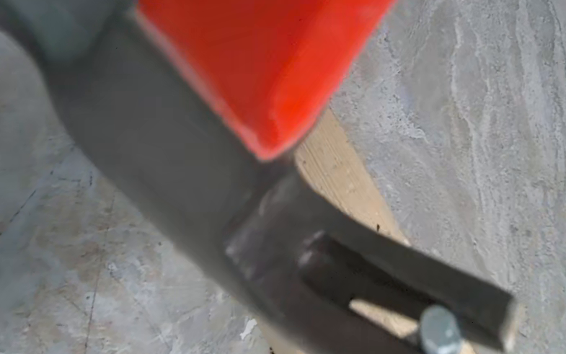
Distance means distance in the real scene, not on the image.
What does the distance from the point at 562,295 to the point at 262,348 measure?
21.5 centimetres

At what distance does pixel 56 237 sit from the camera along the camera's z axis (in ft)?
0.80

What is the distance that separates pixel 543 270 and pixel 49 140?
1.012 ft

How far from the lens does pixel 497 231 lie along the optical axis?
0.32 meters

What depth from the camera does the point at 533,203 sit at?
0.33 meters

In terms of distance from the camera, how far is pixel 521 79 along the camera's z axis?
36.0 cm

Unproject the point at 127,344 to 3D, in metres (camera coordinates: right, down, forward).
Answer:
(-0.067, 0.070, 0.239)

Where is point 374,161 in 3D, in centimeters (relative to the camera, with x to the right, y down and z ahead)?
(5.9, -0.9, 30.1)

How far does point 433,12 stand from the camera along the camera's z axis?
34.9cm

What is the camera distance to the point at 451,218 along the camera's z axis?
307mm

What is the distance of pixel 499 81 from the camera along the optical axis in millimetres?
351

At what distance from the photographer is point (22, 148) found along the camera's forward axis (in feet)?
0.82

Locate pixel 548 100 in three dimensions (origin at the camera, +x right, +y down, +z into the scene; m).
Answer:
(0.217, -0.058, 0.363)

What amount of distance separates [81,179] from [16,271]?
4.5 centimetres

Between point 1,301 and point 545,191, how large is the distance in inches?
13.09

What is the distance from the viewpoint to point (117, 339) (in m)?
0.24
